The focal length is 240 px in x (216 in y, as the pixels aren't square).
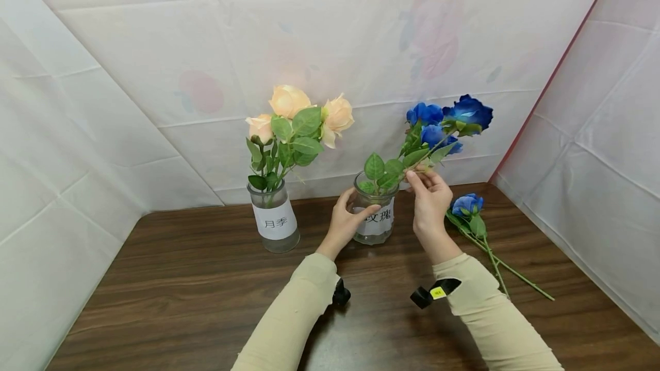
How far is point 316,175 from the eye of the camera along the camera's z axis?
0.638 m

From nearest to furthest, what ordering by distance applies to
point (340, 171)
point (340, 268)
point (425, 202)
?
point (425, 202) → point (340, 268) → point (340, 171)

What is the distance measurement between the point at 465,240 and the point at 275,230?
0.446 metres

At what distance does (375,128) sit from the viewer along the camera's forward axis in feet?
1.800

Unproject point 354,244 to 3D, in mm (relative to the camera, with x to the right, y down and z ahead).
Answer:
(38, 157, 573)

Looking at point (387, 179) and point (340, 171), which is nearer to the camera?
point (387, 179)

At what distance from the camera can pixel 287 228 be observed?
0.502 meters

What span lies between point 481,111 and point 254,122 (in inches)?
13.86

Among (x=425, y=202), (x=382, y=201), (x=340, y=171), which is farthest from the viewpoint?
(x=340, y=171)

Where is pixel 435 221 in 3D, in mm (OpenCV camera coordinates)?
(155, 64, 385)

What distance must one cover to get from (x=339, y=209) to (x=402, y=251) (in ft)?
0.635

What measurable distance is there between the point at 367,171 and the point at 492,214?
41.4 centimetres

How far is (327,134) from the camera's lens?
409mm

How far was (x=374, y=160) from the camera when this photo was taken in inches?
18.71

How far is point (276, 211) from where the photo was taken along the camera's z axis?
469 mm

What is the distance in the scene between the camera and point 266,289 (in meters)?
0.490

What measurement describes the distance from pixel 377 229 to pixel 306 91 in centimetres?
34.3

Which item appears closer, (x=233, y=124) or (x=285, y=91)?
(x=285, y=91)

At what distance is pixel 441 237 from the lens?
37.5 cm

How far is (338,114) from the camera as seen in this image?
1.315 ft

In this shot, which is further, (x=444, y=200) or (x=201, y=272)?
(x=201, y=272)

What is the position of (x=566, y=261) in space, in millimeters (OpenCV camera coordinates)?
(516, 194, 548)

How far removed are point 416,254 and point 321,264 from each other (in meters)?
0.257
